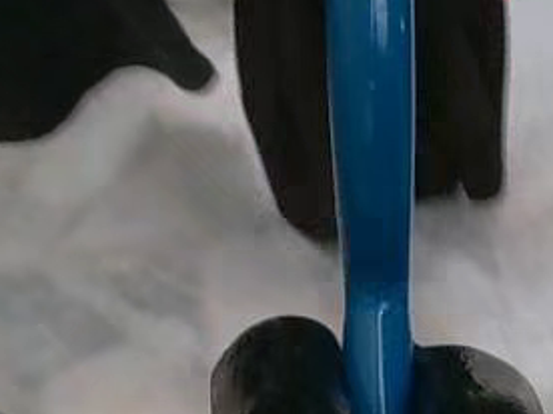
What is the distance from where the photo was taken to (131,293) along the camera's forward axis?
838mm

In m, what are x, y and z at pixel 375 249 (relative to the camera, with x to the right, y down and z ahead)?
(0.011, 0.005, 0.087)

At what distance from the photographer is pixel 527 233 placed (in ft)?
2.570

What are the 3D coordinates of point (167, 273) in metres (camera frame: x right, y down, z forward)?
(-0.113, 0.071, 0.839)

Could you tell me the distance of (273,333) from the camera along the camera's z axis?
0.092 metres

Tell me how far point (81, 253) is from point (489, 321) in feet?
1.402

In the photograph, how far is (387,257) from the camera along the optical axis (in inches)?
3.44

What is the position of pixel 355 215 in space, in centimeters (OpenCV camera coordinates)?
(0.9, 0.1, 8.8)

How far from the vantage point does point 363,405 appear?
81 mm

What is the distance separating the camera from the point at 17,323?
0.846 metres

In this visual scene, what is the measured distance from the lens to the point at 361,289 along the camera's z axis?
0.088m

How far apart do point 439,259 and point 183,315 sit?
265 mm

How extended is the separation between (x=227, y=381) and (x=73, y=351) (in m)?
0.780

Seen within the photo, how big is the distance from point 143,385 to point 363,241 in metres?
0.755

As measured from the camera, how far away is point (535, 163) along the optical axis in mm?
803

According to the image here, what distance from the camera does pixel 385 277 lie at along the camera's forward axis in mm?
87

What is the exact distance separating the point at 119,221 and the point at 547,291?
0.444 m
